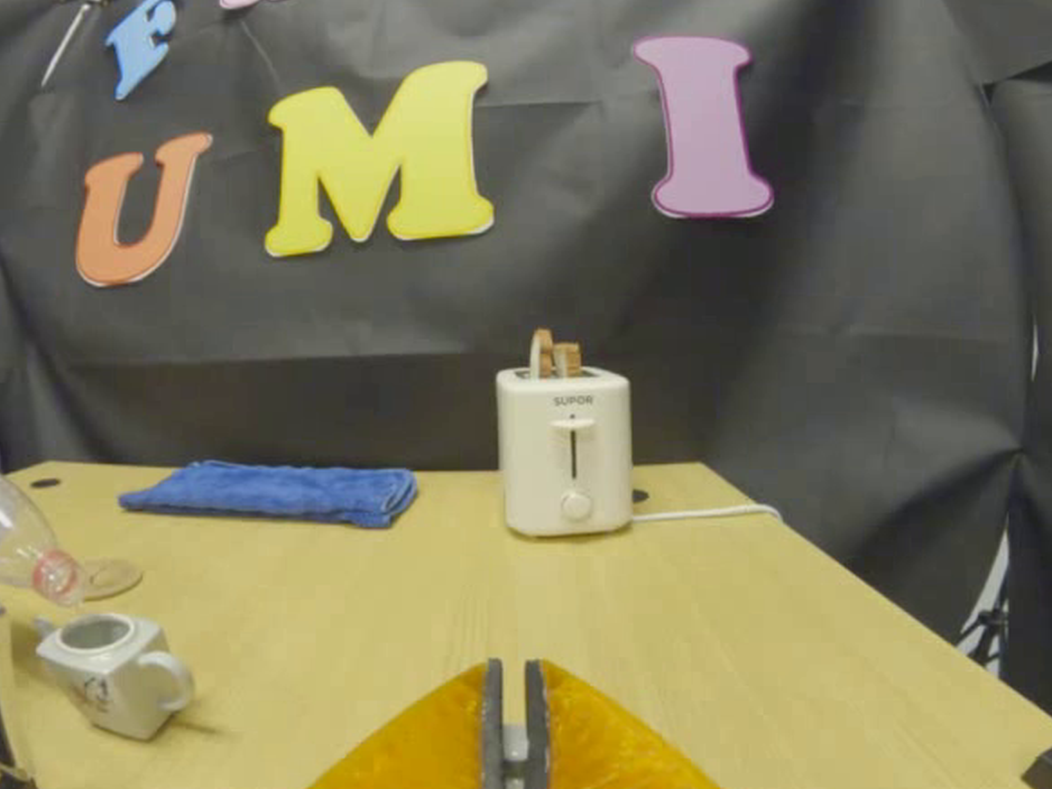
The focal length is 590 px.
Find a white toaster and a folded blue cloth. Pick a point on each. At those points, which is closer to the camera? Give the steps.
White toaster: pixel (563, 452), depth ≈ 56.3 cm
Folded blue cloth: pixel (271, 490), depth ≈ 68.7 cm
Compare the depths: 56.3 < 68.7
Closer to the camera: white toaster
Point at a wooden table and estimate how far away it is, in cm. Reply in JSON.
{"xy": [735, 650], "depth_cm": 32.9}
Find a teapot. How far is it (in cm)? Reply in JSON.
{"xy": [112, 668], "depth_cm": 21.3}
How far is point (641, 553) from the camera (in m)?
0.52
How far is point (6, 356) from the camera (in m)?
0.99
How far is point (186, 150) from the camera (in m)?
0.86
